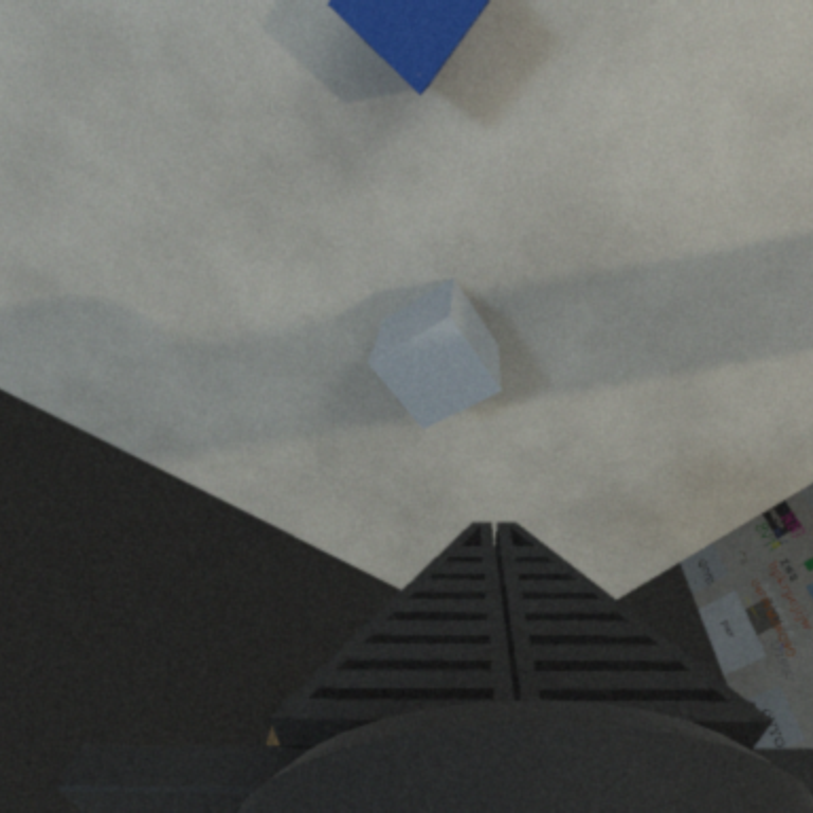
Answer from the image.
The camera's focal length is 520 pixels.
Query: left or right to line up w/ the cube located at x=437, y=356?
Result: left
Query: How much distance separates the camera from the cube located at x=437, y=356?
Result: 0.198 m
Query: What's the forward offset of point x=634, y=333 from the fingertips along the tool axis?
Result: 0.126 m
